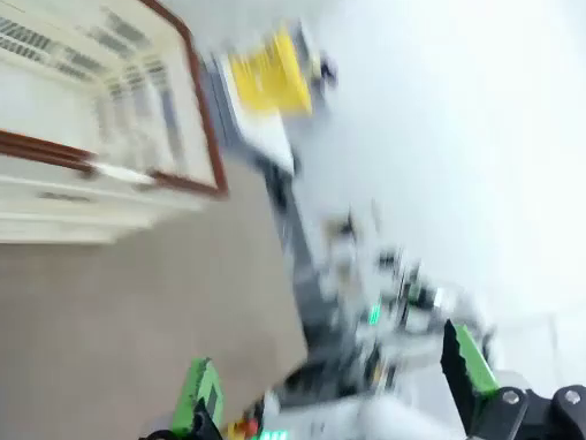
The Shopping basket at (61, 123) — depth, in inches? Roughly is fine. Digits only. 21
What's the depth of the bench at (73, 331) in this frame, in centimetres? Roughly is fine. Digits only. 45
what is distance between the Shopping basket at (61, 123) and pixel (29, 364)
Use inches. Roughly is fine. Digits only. 13
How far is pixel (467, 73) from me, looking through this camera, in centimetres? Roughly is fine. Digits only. 416
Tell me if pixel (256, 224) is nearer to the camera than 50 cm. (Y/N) N
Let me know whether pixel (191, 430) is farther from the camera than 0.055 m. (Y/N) Y
